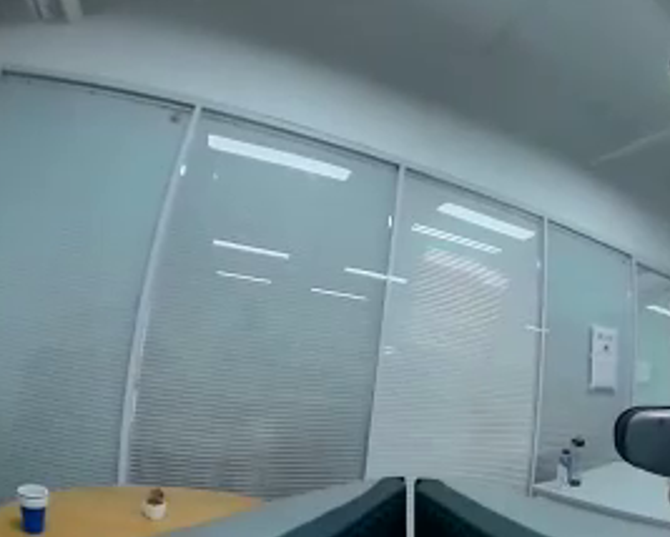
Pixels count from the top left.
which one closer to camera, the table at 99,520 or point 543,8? Closer: the table at 99,520
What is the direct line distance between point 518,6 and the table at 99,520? ~331cm
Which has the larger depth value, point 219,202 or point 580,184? Point 580,184 sits farther back.
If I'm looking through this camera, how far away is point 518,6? Looks like 209cm.
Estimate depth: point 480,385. Around 196cm.
